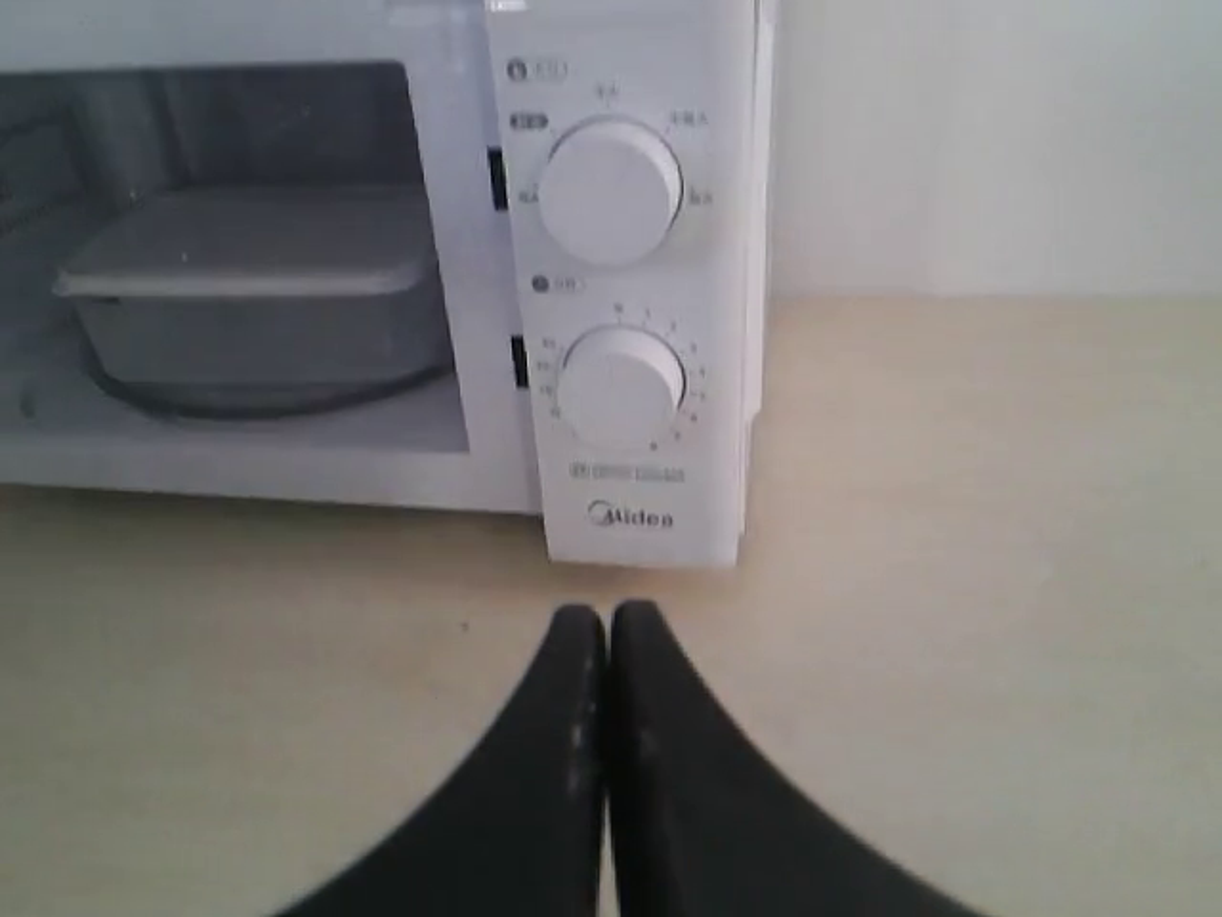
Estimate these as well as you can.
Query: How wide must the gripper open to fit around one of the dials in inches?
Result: 1.7
